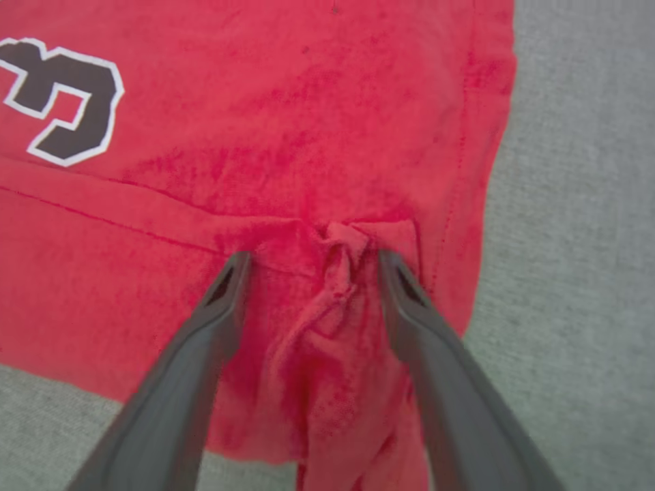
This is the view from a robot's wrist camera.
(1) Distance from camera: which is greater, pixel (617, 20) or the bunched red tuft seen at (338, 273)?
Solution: pixel (617, 20)
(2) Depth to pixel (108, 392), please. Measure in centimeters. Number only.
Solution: 10.1
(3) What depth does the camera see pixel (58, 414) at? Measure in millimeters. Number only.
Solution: 102
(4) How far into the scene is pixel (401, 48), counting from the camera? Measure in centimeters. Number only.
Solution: 12.1
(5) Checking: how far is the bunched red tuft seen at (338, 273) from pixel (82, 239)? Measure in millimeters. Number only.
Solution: 88
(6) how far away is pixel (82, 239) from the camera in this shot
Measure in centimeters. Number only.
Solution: 10.8
